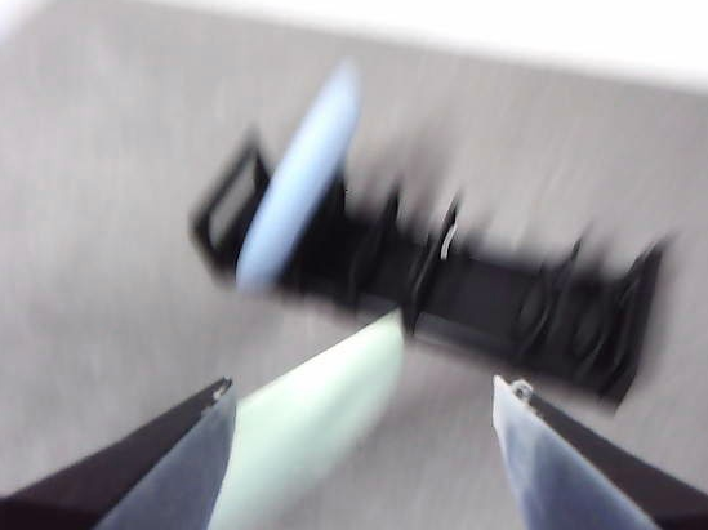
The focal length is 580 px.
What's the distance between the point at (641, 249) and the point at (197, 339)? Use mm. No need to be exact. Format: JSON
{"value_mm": 435}
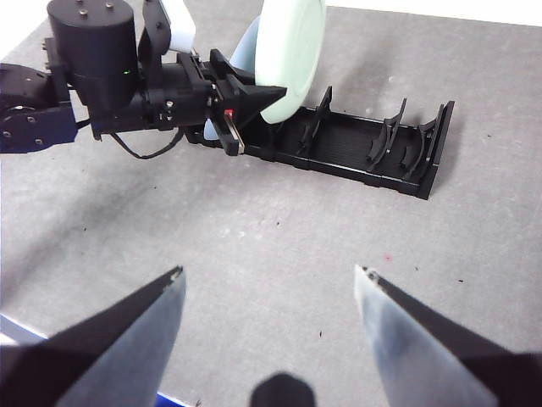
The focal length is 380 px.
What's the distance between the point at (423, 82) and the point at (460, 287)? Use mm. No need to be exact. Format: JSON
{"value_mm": 361}
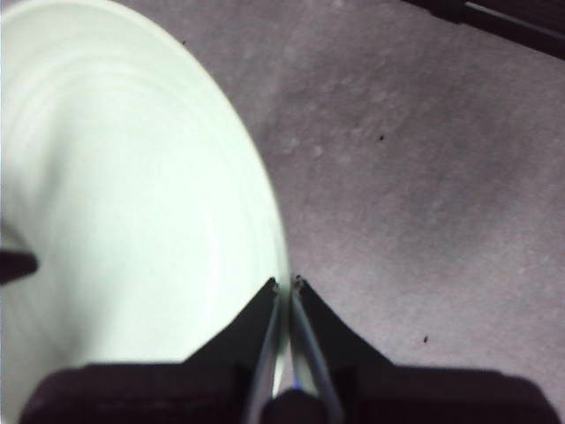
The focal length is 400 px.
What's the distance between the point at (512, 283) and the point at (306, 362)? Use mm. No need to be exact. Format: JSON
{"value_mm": 262}
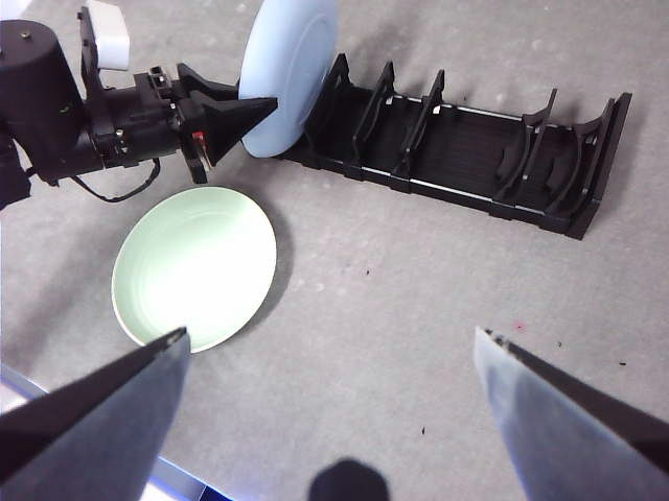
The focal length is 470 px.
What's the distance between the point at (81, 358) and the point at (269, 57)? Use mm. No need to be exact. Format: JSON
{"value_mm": 400}
